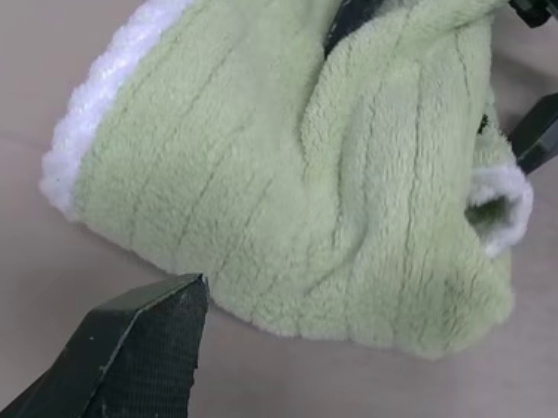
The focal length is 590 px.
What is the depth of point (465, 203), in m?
0.151
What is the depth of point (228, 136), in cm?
14.2
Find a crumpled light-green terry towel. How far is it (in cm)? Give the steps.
Location: (320, 171)
Opposite edges: (68, 105), (505, 138)
Apparent size = sqrt((505 - 68)^2 + (138 - 105)^2) = 438 px
Actual size ≈ 11.9 cm
Distance from the camera = focal length * actual size / apparent size = 590 * 11.9 / 438 = 16.0 cm
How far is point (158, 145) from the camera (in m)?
0.139
